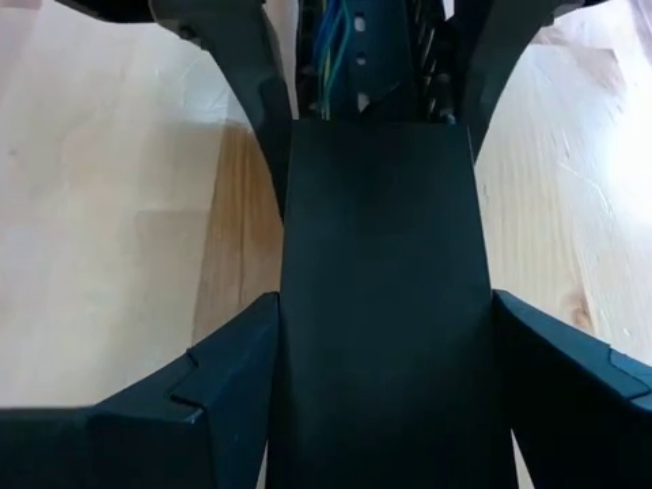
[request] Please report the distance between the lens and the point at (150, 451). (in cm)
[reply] It's 4.6 cm away.
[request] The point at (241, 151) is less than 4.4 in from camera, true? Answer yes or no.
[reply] no
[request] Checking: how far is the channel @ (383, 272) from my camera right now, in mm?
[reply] It's roughly 96 mm from the lens.
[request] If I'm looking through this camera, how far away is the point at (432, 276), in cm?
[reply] 9.6 cm, roughly.
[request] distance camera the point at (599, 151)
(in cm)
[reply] Roughly 18.0 cm.
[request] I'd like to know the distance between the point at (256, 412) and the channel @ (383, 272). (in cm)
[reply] It's about 3.9 cm.
